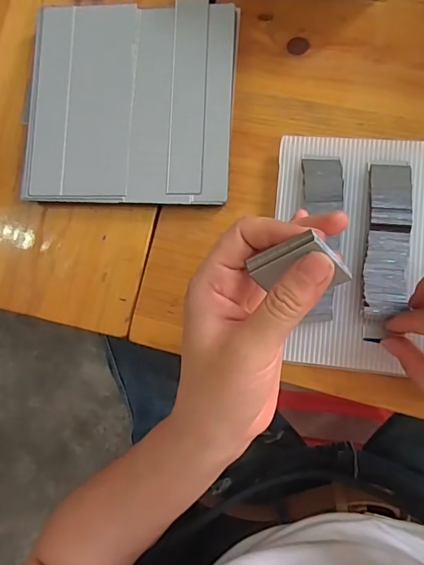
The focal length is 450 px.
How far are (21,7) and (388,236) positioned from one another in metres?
0.357

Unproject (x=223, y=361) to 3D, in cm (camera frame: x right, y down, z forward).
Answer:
(0.6, 3.7, 21.4)

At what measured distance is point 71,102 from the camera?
35.2 centimetres

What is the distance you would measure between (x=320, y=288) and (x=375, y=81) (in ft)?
0.700

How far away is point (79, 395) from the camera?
3.973 ft

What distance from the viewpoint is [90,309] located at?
1.148 feet

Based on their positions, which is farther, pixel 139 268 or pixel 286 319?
pixel 139 268

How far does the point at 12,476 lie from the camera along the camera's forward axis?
122.4 cm

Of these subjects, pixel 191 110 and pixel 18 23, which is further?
pixel 18 23

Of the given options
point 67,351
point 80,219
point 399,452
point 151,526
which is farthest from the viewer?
point 67,351

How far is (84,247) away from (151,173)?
0.079m

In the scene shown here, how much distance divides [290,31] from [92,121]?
169 millimetres

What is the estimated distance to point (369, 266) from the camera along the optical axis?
302 millimetres

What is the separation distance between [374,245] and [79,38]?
0.278 m

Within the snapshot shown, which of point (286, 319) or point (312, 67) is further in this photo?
point (312, 67)

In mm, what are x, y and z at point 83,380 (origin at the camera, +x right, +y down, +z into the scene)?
(-334, 254, 1209)

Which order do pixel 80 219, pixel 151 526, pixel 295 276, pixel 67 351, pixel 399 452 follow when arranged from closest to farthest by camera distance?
pixel 295 276 → pixel 151 526 → pixel 80 219 → pixel 399 452 → pixel 67 351

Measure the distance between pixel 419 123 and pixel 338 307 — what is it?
0.152 meters

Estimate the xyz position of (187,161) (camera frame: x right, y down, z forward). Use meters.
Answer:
(-0.018, -0.090, 0.335)

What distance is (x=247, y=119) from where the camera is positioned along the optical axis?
13.61 inches

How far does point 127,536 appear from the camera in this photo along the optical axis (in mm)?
321

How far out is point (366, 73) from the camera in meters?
0.330

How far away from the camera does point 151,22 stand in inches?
13.72
